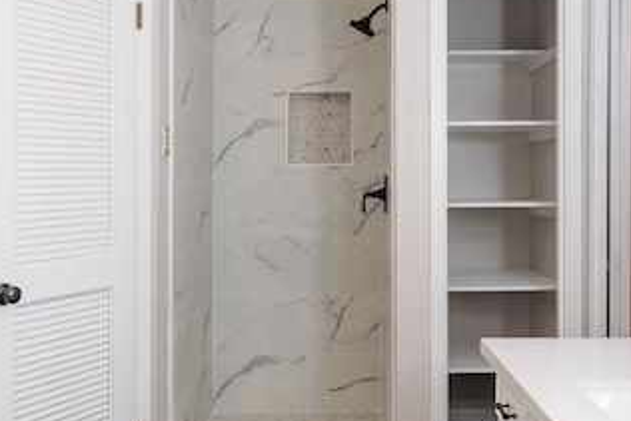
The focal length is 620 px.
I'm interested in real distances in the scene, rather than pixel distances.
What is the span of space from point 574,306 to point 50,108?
213 cm

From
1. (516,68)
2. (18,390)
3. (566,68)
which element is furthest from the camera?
(516,68)

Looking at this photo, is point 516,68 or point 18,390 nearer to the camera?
point 18,390

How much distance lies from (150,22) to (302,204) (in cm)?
137

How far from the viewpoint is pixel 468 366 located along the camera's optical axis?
2.84 m

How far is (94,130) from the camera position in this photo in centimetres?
224

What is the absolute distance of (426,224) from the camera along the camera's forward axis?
8.34 ft

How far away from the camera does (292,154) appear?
3439mm

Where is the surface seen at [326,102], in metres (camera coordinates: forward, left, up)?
(3.43, -0.06, 0.61)

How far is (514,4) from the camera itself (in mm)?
3190

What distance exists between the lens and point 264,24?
11.1 feet

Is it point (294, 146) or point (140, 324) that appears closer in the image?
point (140, 324)

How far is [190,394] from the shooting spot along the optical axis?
119 inches

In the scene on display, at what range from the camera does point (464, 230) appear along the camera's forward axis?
3.23m

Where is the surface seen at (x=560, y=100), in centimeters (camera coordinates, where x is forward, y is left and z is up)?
(251, -101, 46)

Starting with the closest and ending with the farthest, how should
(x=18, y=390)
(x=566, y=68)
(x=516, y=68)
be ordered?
(x=18, y=390)
(x=566, y=68)
(x=516, y=68)

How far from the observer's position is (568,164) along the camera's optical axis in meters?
2.51

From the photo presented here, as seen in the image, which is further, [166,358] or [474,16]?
[474,16]

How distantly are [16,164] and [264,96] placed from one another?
1.61 meters

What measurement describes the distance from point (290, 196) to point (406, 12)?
4.25 ft

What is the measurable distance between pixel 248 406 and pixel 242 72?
1.84 meters

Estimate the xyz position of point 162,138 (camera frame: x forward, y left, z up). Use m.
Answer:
(2.53, 0.62, 0.30)

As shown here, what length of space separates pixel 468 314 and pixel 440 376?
0.79m
